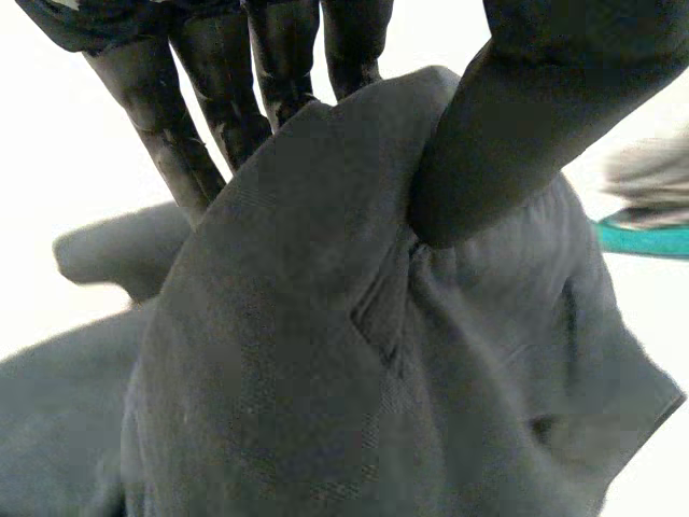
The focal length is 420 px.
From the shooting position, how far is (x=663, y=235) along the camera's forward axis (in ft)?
1.651

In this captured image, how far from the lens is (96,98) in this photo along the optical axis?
0.530m

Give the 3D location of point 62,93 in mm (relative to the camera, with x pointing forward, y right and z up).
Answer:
(514, -347, 208)

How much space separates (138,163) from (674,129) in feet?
2.140

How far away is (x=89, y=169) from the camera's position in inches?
20.80

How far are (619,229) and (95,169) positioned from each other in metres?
0.693

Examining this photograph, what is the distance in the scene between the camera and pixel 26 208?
50.1 centimetres

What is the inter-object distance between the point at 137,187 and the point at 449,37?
1.928 feet

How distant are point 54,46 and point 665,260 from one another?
78.7cm

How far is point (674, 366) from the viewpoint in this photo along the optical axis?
346 mm

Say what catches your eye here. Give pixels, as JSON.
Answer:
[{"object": "black woven cloth garment", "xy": [324, 357]}]

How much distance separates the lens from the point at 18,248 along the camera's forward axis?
0.499m

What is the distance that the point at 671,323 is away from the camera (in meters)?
0.397

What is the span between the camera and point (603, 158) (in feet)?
1.844

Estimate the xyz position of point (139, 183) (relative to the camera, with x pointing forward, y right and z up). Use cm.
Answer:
(55.3, -27.1, 10.3)
